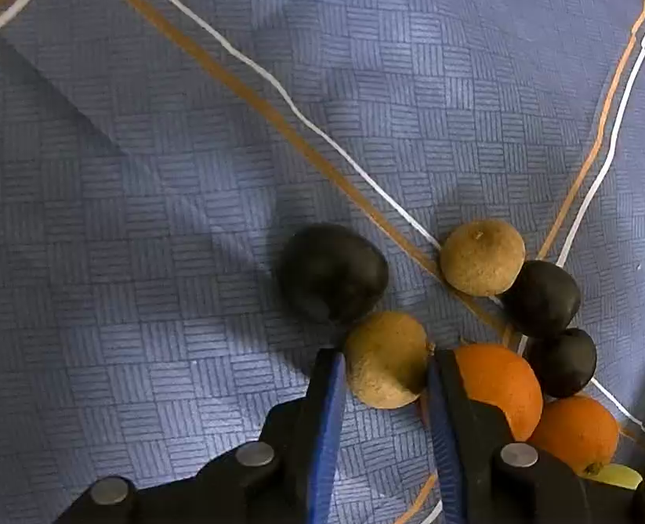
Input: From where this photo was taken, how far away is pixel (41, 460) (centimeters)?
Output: 10.4 cm
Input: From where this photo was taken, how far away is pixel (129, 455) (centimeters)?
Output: 11.3 cm
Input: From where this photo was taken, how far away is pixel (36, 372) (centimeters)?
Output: 10.5 cm
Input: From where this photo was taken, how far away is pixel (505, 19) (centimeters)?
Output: 16.0 cm
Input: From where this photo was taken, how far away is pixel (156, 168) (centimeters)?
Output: 11.7 cm
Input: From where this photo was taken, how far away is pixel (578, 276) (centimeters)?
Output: 17.0 cm
